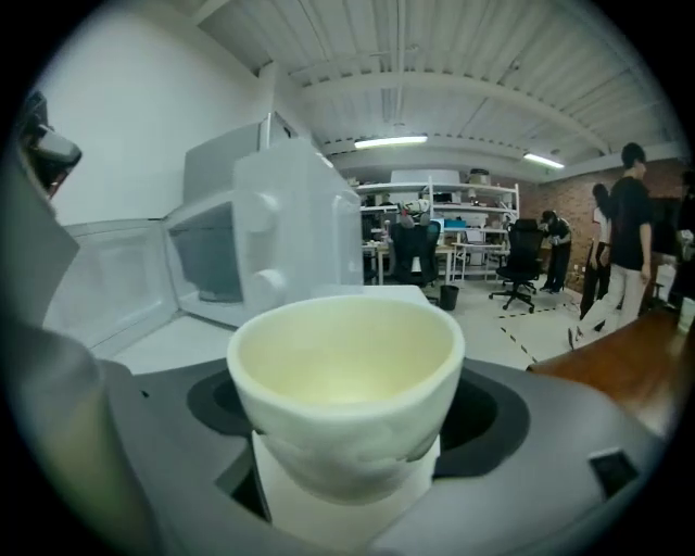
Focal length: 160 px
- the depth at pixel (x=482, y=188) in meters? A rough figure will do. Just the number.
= 2.3
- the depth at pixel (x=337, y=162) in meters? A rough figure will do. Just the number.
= 3.1
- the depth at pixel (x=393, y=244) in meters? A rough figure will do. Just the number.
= 1.8
